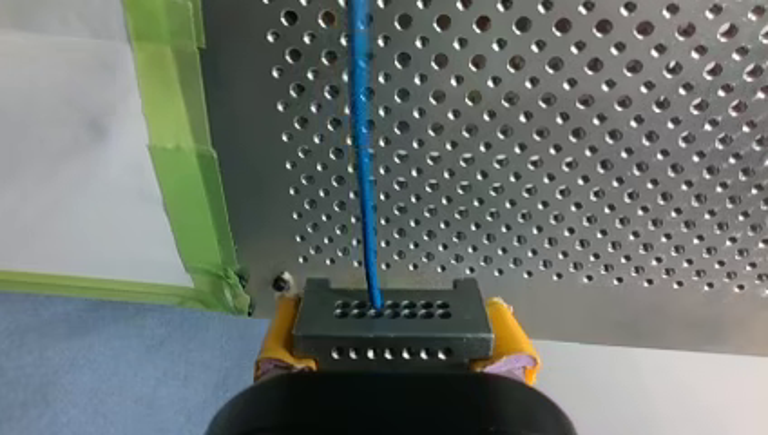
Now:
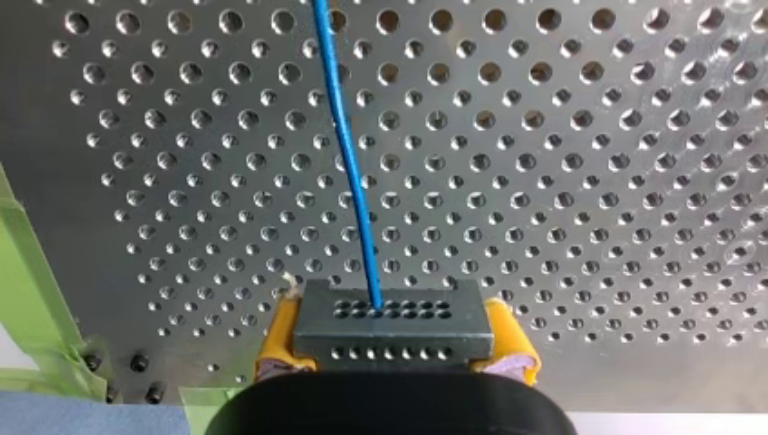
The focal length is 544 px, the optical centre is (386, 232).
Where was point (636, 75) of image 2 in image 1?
[707, 71]
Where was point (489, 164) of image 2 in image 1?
[584, 135]
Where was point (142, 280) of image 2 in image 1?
[294, 216]
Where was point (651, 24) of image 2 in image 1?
[722, 33]
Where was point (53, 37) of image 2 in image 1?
[268, 26]
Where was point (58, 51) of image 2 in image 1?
[269, 37]
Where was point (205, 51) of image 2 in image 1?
[379, 41]
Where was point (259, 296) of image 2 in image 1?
[383, 234]
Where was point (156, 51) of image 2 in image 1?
[342, 40]
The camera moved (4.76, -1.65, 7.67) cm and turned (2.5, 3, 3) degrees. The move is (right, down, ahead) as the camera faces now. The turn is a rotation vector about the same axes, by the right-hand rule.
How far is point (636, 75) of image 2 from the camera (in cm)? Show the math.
In image 1: (707, 71)
Lens distortion: small
Without the rotation = (707, 71) rotated by (-2.5, -3, -3) degrees = (658, 86)
Disparity in x = 658 - 636 = 22 px
Pixels from centre = 658 - 386 = 272 px
Depth = (focal length · move right - pixels from centre · move ahead) / disparity = (544 · 4.76 - 272 · 7.67) / 22 = (2589.44 - 2086.24) / 22 = 503.2 / 22 = 22.9 cm
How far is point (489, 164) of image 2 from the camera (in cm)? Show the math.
In image 1: (584, 135)
Lens distortion: small
Without the rotation = (584, 135) rotated by (-2.5, -3, -3) degrees = (546, 152)
Disparity in x = 546 - 489 = 57 px
Pixels from centre = 546 - 386 = 160 px
Depth = (focal length · move right - pixels from centre · move ahead) / disparity = (544 · 4.76 - 160 · 7.67) / 57 = (2589.44 - 1227.2) / 57 = 1362.24 / 57 = 23.9 cm
